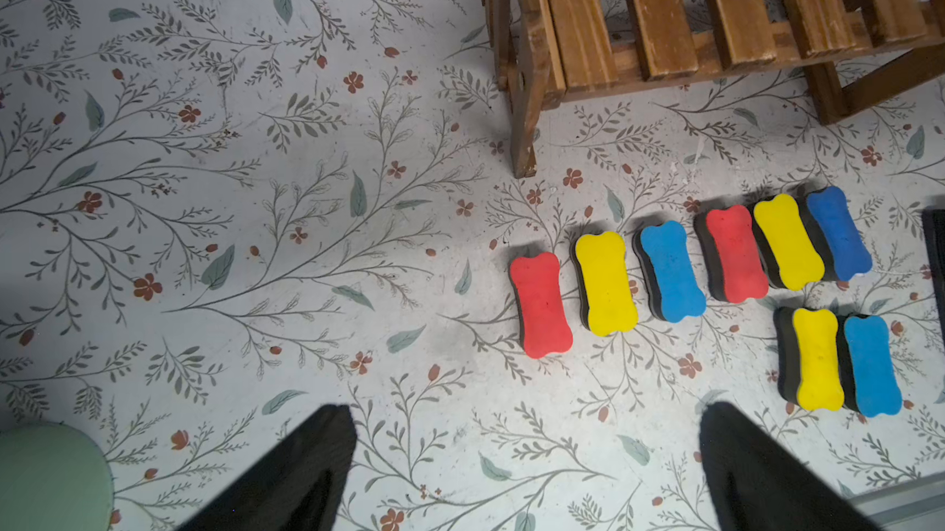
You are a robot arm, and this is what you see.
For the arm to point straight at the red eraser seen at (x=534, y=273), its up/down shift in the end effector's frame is 3 in down.
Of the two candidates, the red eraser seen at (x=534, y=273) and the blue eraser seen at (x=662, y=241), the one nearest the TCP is the red eraser.
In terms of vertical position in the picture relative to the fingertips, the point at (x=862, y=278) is further up.
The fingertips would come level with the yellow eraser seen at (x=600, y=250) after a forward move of 7 in.
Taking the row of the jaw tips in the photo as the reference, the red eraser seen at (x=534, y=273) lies above it.
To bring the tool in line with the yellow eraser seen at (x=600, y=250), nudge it right.
